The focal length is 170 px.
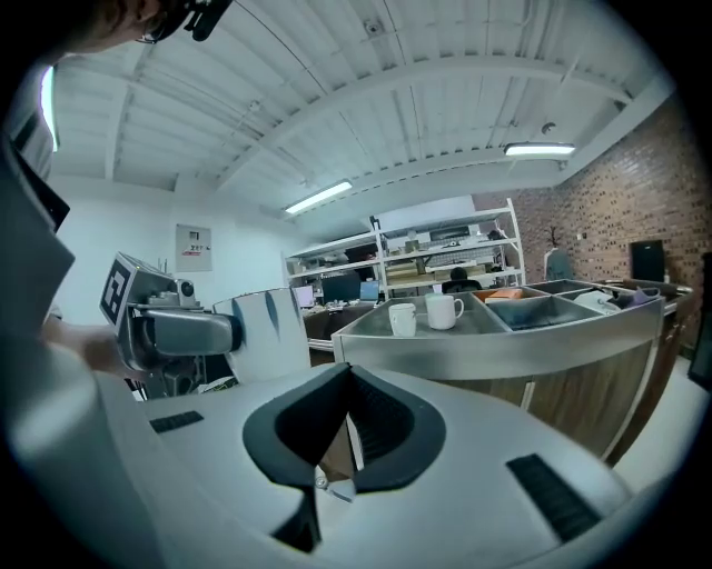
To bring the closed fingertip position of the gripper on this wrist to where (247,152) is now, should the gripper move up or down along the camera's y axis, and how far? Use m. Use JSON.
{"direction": "up", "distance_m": 1.605}

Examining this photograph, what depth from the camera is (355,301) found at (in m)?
2.24

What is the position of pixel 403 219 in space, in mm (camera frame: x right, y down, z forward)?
(1785, -2274, 5423)

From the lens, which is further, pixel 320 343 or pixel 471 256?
pixel 471 256

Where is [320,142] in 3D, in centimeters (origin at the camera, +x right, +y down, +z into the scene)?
(-37.2, -173.9, 166.2)

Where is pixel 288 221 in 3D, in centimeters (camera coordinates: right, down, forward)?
(-142.8, -144.8, 354.7)

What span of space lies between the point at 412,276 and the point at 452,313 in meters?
1.91

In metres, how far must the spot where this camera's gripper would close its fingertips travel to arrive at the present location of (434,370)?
0.22

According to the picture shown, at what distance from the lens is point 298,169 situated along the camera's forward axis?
6.669ft

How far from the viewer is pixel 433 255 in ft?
7.23

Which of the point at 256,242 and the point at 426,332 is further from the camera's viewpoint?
the point at 256,242

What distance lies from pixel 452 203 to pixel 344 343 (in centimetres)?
638.7

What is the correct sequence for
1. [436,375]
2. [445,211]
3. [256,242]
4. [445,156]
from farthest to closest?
1. [445,211]
2. [256,242]
3. [445,156]
4. [436,375]

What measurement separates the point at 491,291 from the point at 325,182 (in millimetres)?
2864

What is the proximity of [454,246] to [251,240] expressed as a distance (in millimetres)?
3198

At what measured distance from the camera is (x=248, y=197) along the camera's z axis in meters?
2.49

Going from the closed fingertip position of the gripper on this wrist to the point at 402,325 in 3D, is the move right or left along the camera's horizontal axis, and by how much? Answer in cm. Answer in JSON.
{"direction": "right", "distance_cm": 14.4}

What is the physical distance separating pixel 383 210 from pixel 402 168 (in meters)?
0.88

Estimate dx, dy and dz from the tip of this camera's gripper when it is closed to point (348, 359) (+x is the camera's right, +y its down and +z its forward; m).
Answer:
(0.001, 0.102, 0.225)

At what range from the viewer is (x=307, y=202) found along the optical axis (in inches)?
92.77

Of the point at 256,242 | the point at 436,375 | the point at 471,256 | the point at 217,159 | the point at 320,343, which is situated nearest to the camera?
the point at 436,375

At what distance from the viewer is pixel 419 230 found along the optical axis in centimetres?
249.1

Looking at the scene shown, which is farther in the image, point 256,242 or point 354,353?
point 256,242

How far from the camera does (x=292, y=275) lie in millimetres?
3344

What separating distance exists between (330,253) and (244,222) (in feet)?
6.99

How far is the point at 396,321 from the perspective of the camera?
437mm

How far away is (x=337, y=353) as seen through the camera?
34.3 cm
